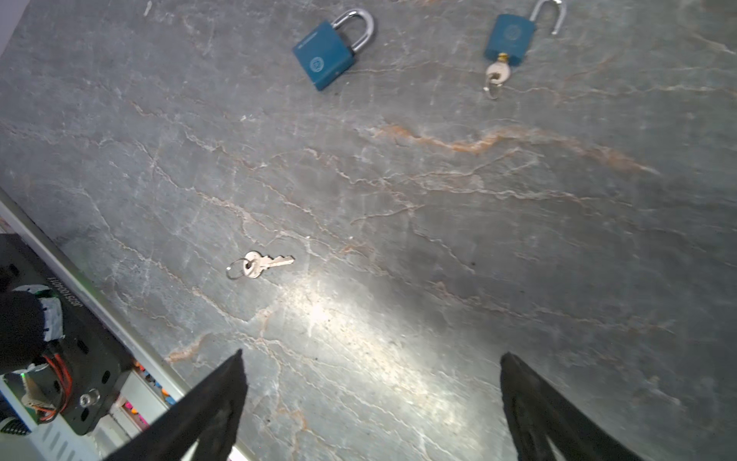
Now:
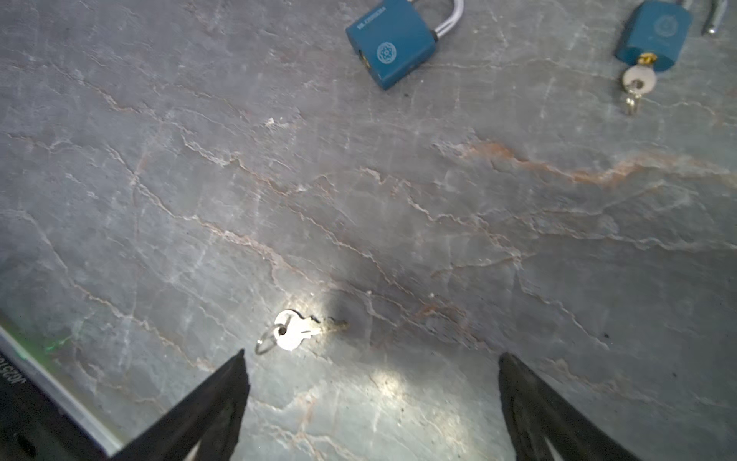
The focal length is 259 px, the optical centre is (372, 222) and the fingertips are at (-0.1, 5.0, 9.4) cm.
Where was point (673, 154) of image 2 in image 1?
[526, 127]
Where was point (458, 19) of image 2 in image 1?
[370, 37]
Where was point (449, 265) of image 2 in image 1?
[363, 216]
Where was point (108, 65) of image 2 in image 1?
[137, 84]
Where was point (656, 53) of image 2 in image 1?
[508, 52]
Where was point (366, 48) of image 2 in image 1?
[303, 62]
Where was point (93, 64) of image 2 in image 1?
[127, 84]
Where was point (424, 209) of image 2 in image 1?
[347, 176]
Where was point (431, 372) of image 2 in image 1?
[349, 293]
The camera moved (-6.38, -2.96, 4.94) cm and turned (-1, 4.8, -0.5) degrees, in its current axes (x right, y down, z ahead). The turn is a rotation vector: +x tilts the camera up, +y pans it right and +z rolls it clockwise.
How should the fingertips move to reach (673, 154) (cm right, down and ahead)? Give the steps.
Match in image 1: (526, 127)
Lens distortion: small
With the camera's turn undone = (526, 127) rotated by (1, -4.8, 0.5) degrees = (500, 127)
Shift in x = 500 - 673 = -173 px
Pixels from centre = 500 - 372 = 128 px
Depth = (focal length * move right - pixels from centre * move ahead) / shift = (259 * (-6.38) - 128 * 4.94) / (-173) = (-1652.42 - 632.32) / (-173) = -2284.74 / (-173) = 13.2 cm
Right of the camera ≈ 15.4 cm
Down from the camera ≈ -3.2 cm
From the fingertips = (right, down, depth) - fingertips = (15.4, -3.2, 13.2) - (-0.1, 5.0, 9.4) = (15.5, -8.2, 3.8) cm
If I closed now, would that point be between the fingertips? no
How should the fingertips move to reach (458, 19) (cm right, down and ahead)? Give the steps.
Match in image 1: (370, 37)
Lens distortion: small
With the camera's turn undone = (370, 37) rotated by (1, -4.8, 0.5) degrees = (350, 29)
Shift in x = 350 - 458 = -108 px
Pixels from centre = 350 - 372 = -22 px
Depth = (focal length * move right - pixels from centre * move ahead) / shift = (259 * (-6.38) - (-22) * 4.94) / (-108) = (-1652.42 - (-108.68)) / (-108) = -1543.74 / (-108) = 14.3 cm
Right of the camera ≈ 4.7 cm
Down from the camera ≈ -10.5 cm
From the fingertips = (right, down, depth) - fingertips = (4.7, -10.5, 14.3) - (-0.1, 5.0, 9.4) = (4.8, -15.5, 4.9) cm
If I closed now, would that point be between the fingertips? no
